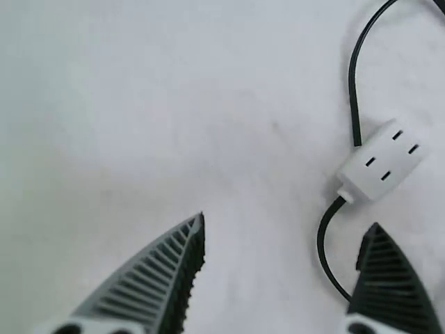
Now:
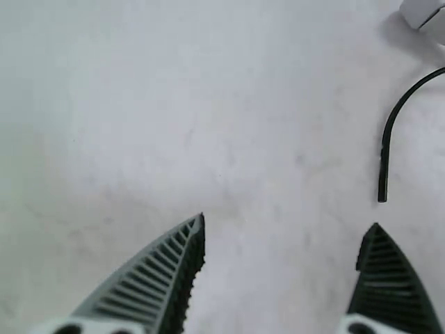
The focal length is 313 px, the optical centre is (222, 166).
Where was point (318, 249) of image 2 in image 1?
[305, 200]
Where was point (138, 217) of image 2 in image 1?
[152, 211]
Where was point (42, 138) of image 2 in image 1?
[52, 166]
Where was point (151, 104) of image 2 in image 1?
[132, 110]
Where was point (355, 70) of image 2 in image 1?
[309, 23]
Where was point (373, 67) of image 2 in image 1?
[326, 14]
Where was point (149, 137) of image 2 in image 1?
[140, 141]
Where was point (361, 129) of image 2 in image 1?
[324, 82]
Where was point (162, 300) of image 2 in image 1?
on the gripper
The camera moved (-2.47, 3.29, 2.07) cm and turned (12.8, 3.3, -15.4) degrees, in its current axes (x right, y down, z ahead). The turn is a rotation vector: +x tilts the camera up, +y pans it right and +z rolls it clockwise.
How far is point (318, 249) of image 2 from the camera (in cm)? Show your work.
Match in image 1: (305, 200)
Lens distortion: small
Corrected for the turn = (305, 200) rotated by (-12.8, -3.3, 15.4) degrees = (268, 292)
Shift in x = 268 − 318 = -50 px
Pixels from centre = 268 − 222 = 46 px
Depth = (focal length × move right − pixels from centre × move ahead) ÷ shift = (313 × (-2.47) − 46 × 2.07) ÷ (-50) = (-773.11 − 95.22) ÷ (-50) = -868.33 ÷ (-50) = 17.4 cm
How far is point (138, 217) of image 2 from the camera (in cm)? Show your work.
Match in image 1: (152, 211)
Lens distortion: small
Corrected for the turn = (152, 211) rotated by (-12.8, -3.3, 15.4) degrees = (109, 262)
Shift in y = 262 − 217 = 45 px
Pixels from centre = 262 − 166 = 96 px
Depth = (focal length × move down − pixels from centre × move ahead) ÷ shift = (313 × 3.29 − 96 × 2.07) ÷ 45 = (1029.77 − 198.72) ÷ 45 = 831.05 ÷ 45 = 18.5 cm
